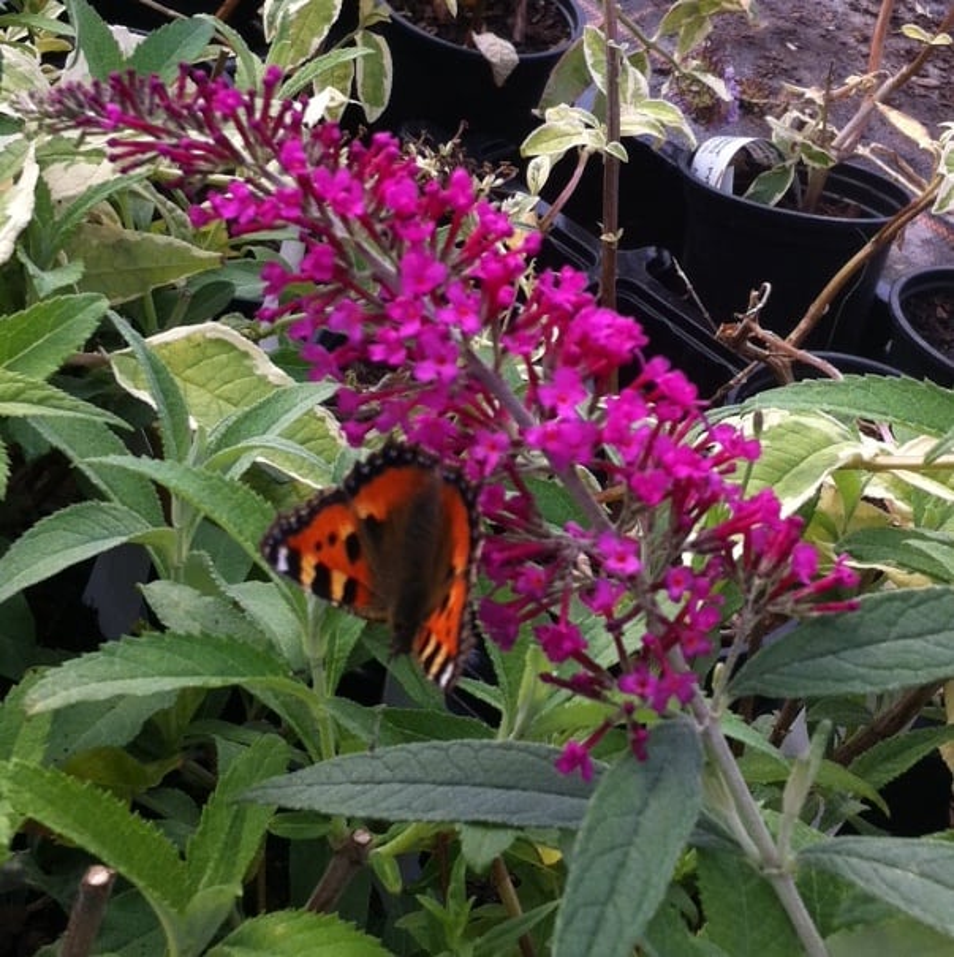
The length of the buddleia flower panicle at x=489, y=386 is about 7.0 inches.
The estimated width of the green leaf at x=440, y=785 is 0.6 inches.
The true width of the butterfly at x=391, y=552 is 1.8 inches.
